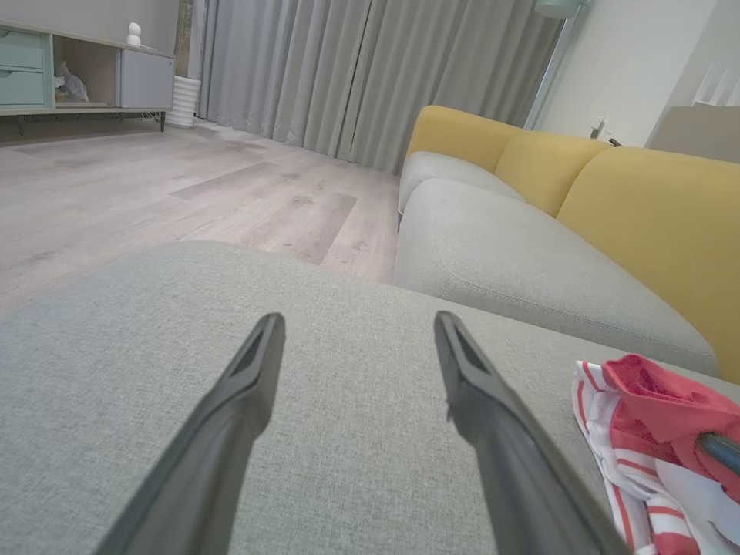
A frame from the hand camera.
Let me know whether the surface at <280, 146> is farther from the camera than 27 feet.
No.

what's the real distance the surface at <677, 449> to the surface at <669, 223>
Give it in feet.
3.3 feet.

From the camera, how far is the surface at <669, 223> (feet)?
3.2 feet.

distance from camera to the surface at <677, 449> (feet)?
0.7 feet.

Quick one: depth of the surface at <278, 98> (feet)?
11.5 feet.

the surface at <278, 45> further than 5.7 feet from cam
Yes.

